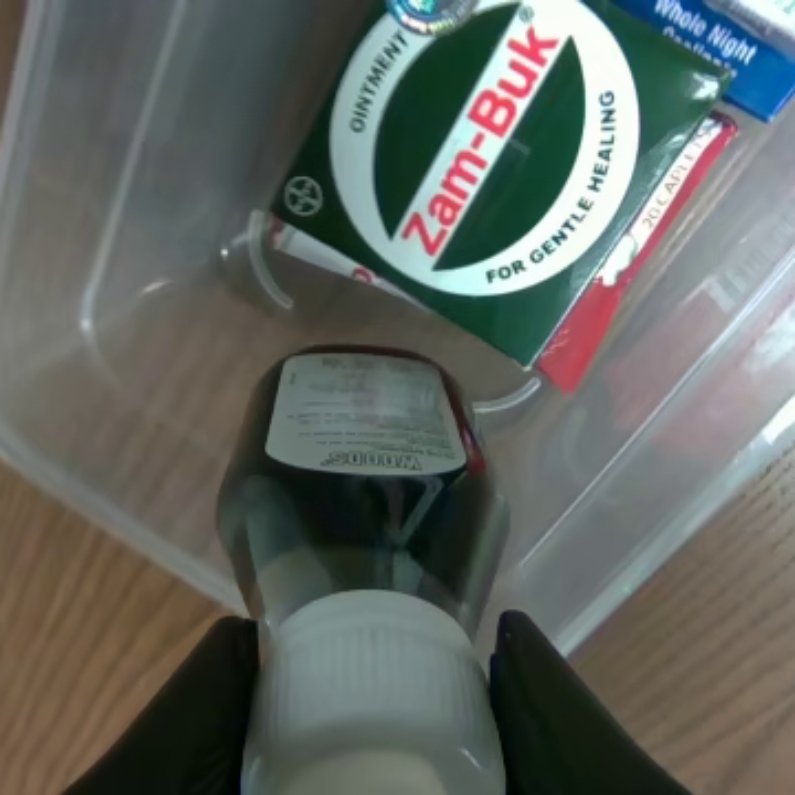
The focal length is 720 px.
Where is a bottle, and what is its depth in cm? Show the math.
Pixel: (361, 504)
Opposite edges: (235, 570), (495, 570)
Span in pixels = 495 - 235 = 260 px
Real span ≈ 4.4 cm
Distance = focal length * real span / span in pixels = 720 * 4.4 / 260 = 12.2 cm
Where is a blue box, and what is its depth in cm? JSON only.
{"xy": [769, 78], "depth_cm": 14.4}
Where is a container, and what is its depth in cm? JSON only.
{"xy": [124, 100], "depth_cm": 21.6}
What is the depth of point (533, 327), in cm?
14.0
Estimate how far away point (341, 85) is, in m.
0.14
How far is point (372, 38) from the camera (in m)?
0.13
